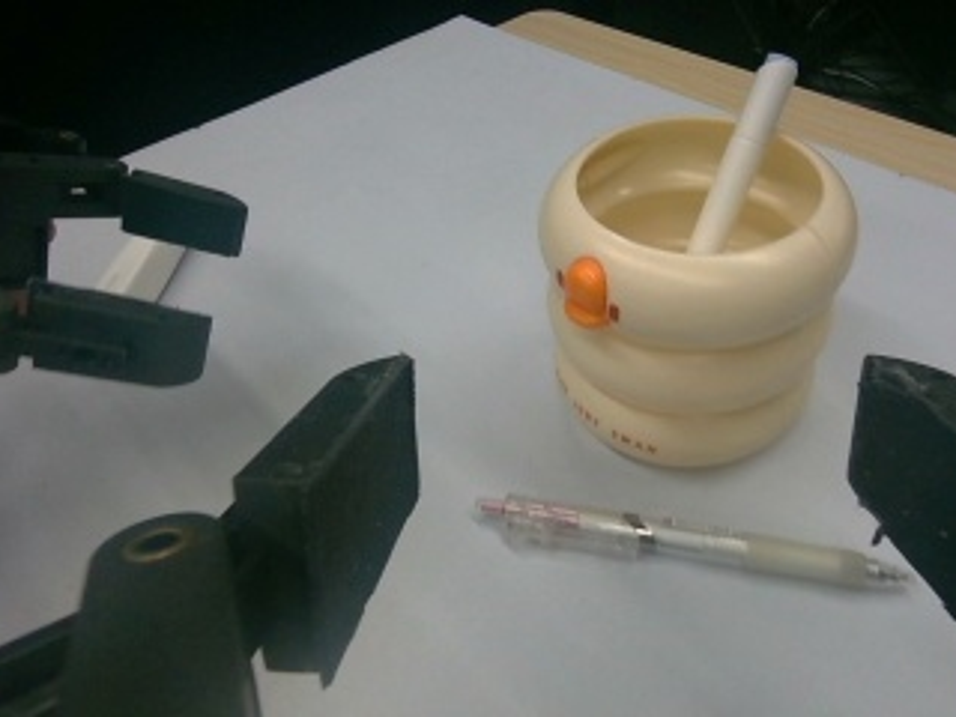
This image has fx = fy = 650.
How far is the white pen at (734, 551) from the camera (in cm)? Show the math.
True size ≈ 14.3 cm
Opposite edges: (486, 514), (909, 577)
Apparent size = √((909 - 486)² + (577 - 514)²) = 428 px
Depth = focal length × true size / apparent size = 650 × 14.3 / 428 = 21.7 cm
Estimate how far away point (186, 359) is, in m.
0.184
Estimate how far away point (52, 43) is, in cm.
77.3
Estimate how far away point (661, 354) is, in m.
0.196
